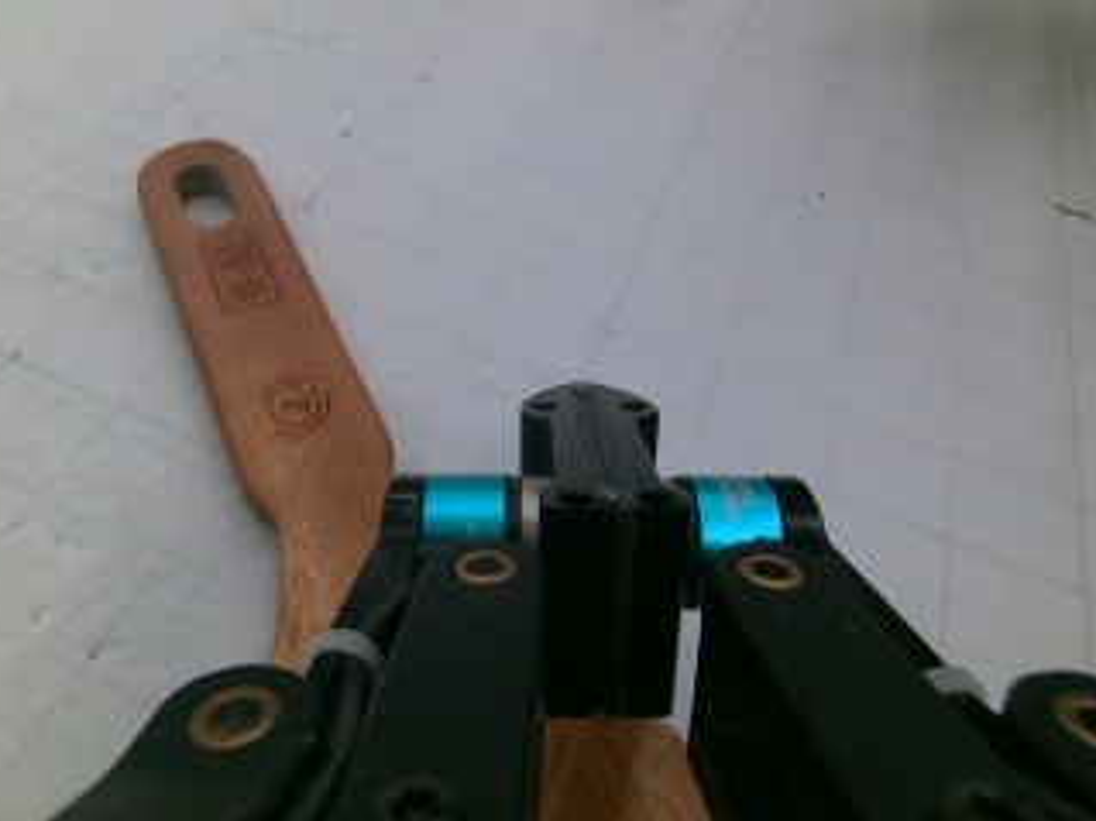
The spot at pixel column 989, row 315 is 0.0 cm above the table.
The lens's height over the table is 11.4 cm.
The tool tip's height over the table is 1.7 cm.
